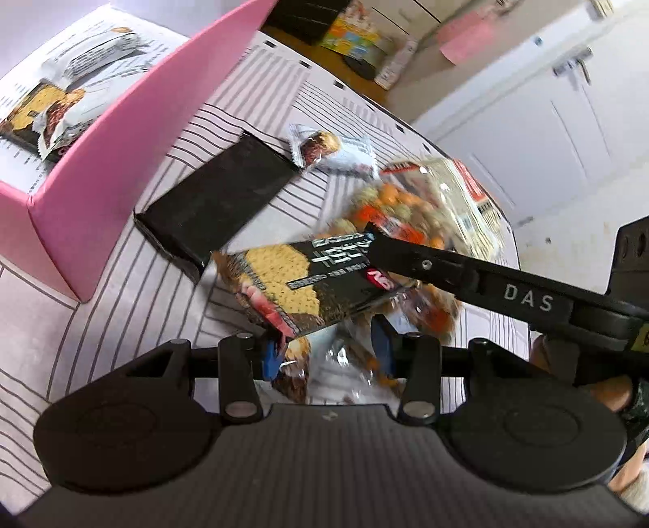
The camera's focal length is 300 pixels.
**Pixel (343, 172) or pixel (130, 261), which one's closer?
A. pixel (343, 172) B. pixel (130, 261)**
B

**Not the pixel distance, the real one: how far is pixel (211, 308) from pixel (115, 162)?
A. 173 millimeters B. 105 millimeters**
B

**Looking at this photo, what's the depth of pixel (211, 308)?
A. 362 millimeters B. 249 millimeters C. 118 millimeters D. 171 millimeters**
D

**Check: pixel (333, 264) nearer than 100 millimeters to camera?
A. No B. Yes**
A

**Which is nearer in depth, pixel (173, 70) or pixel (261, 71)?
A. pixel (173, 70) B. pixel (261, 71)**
A

